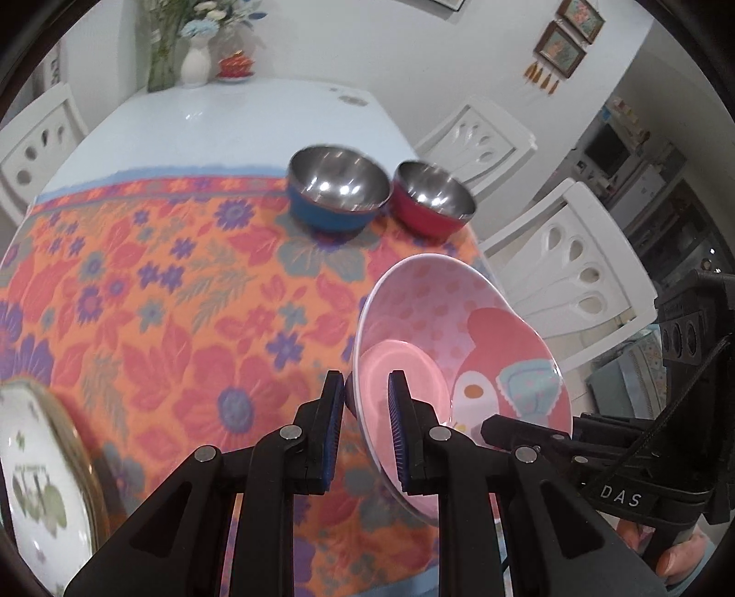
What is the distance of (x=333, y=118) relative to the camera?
53.5 cm

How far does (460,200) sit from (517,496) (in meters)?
0.380

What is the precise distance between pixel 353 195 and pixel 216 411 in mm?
273

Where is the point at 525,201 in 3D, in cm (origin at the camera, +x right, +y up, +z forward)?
(92.5, 60.3, 135.3)

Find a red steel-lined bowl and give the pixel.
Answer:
(432, 200)

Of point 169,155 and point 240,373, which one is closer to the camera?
point 240,373

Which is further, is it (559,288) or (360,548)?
(559,288)

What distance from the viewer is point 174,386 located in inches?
7.20

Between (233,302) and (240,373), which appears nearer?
(240,373)

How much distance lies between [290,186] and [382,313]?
0.622 feet

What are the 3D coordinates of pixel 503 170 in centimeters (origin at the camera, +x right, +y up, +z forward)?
(34.3, 33.8, 58.1)

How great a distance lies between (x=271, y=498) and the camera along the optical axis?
0.052 metres

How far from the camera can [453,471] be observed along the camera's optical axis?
61mm

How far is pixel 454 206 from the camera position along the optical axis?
1.195 ft

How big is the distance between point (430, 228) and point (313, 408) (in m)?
0.292

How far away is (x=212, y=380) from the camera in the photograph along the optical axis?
198 millimetres

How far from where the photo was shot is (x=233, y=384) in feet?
0.665

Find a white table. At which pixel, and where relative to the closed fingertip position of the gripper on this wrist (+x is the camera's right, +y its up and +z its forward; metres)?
[230, 124], offset (-0.258, 0.385, 0.284)

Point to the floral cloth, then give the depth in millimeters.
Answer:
[161, 299], 214 millimeters

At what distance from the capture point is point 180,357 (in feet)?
0.645

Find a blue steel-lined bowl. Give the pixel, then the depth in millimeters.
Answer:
(338, 193), 323 millimeters
